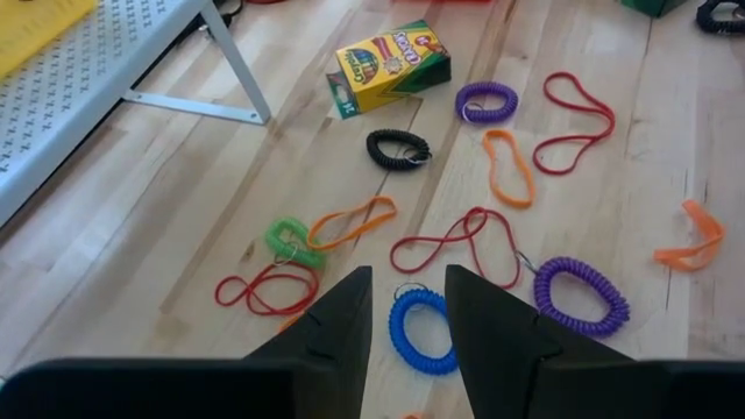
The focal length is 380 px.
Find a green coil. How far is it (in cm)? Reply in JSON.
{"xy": [293, 251], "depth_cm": 29.5}
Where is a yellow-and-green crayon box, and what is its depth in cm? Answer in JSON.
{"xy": [394, 64], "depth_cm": 35.6}
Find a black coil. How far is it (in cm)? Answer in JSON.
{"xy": [384, 135], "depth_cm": 34.1}
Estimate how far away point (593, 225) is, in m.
0.268
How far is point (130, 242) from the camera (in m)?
0.340
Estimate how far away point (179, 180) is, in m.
0.367
